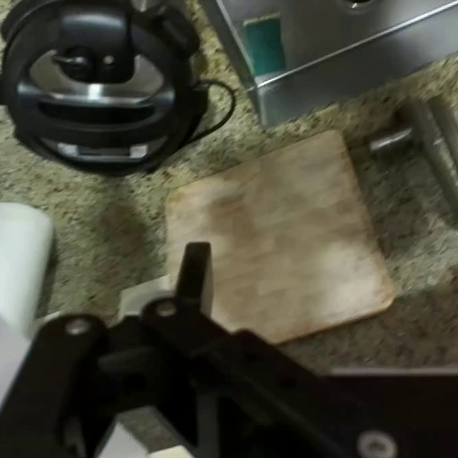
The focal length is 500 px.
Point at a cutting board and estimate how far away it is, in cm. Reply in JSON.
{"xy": [274, 225], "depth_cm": 91.1}
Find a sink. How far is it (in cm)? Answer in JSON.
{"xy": [334, 81], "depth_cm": 98.1}
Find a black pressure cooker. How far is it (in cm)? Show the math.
Position in the image: (95, 81)
Endpoints: (14, 125), (186, 17)
Size in pixels = √((186 − 14)² + (125 − 17)²) = 203 px
Real size ≈ 23.9 cm
Depth = focal length × real size / size in pixels = 500 × 23.9 / 203 = 58.9 cm
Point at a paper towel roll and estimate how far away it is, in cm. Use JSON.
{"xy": [10, 249], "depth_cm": 96.7}
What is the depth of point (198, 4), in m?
0.773
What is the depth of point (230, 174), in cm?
101.8
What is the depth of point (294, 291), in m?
0.824
